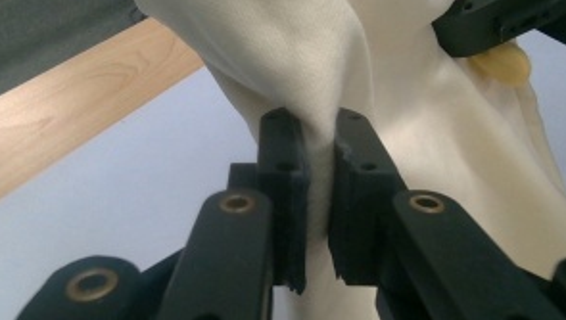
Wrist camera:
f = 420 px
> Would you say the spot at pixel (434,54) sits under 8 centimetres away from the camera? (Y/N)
N
